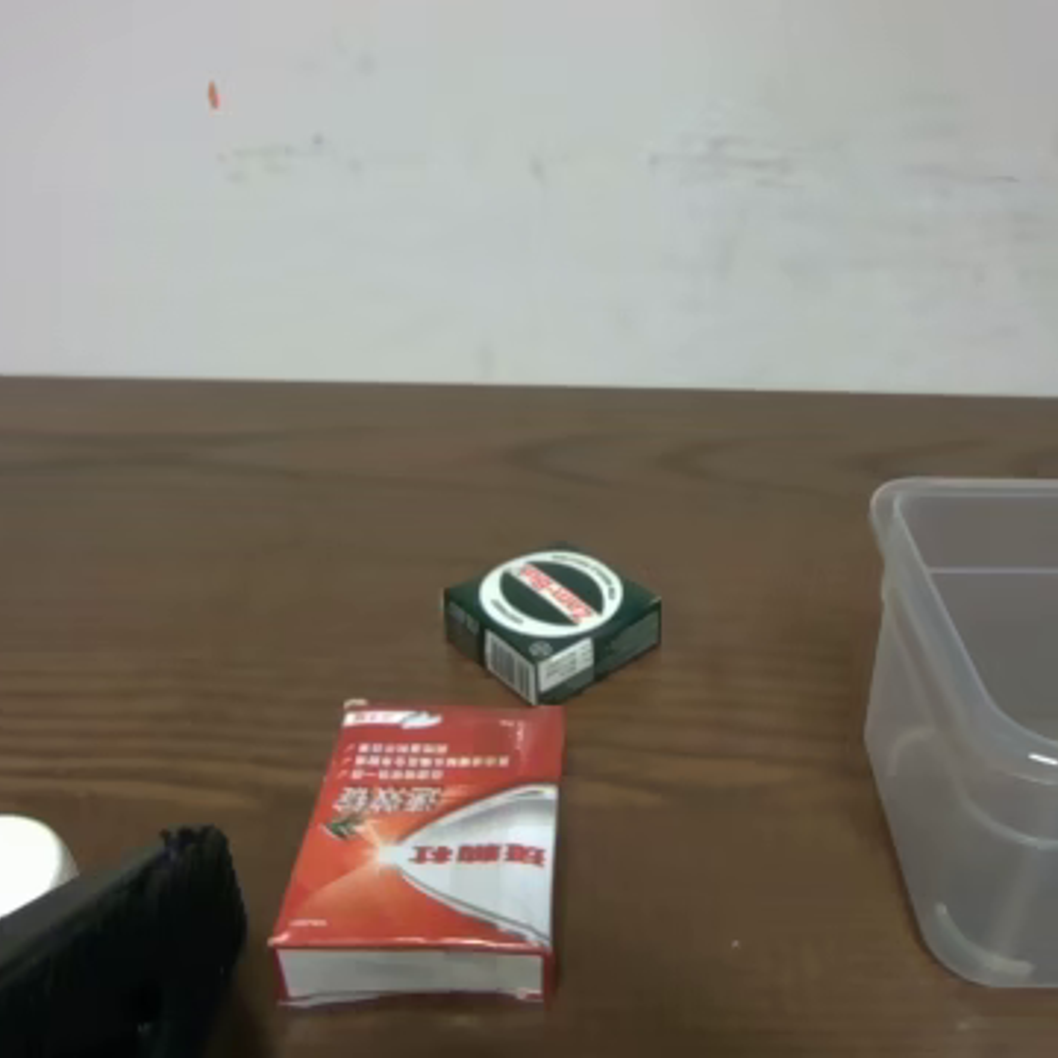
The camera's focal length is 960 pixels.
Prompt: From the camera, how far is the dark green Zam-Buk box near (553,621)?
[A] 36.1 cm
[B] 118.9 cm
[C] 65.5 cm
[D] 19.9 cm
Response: [A]

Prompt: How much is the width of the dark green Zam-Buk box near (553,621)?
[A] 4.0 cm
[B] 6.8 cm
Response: [B]

